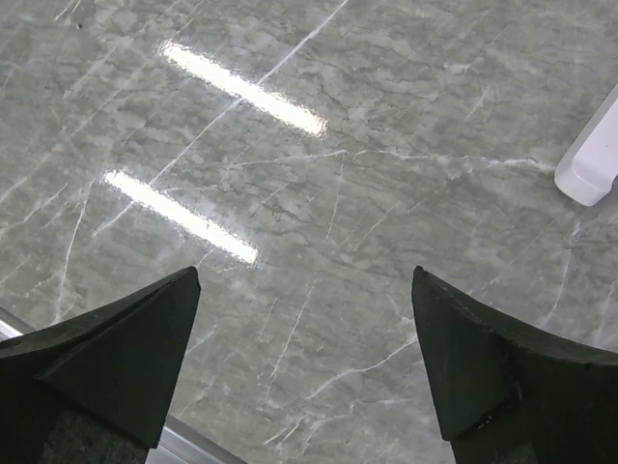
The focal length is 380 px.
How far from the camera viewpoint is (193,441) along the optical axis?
322mm

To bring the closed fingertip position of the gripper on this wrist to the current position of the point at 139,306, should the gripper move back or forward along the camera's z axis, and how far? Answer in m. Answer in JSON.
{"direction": "back", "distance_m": 0.047}

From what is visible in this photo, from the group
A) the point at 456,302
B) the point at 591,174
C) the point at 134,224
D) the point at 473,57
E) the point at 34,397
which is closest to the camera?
the point at 34,397

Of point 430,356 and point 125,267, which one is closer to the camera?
point 430,356

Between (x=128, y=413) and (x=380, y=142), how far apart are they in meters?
0.238

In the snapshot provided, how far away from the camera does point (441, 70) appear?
27.4 cm

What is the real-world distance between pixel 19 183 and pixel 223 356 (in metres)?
0.235

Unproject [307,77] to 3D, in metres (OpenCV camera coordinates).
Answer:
(-0.007, -0.116, 0.288)

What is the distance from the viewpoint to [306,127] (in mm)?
290

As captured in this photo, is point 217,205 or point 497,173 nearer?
point 497,173

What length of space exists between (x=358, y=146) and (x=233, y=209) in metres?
0.110

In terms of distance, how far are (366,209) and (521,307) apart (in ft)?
0.443

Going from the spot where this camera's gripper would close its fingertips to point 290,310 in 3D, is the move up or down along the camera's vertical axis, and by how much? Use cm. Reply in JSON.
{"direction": "down", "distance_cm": 4.5}

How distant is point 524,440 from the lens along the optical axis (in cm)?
6.9

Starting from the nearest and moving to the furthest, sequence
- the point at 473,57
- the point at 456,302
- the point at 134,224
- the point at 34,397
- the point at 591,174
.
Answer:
1. the point at 34,397
2. the point at 456,302
3. the point at 591,174
4. the point at 473,57
5. the point at 134,224

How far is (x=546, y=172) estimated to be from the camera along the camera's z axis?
0.269 meters

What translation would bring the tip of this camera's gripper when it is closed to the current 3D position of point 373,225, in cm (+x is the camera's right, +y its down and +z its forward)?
(4.8, -2.2, 13.9)

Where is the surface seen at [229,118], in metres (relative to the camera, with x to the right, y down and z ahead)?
(-0.069, -0.088, 0.299)

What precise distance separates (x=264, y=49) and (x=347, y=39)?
0.210ft

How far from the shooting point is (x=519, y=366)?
0.070 m

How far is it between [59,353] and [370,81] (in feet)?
0.868

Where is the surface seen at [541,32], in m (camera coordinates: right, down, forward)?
(0.157, -0.138, 0.263)

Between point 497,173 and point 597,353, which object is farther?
point 497,173

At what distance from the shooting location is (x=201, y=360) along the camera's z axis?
31.6cm

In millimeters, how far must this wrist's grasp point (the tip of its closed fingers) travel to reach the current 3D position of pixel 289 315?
162

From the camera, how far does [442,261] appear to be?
0.928ft

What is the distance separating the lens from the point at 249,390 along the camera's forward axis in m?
0.311
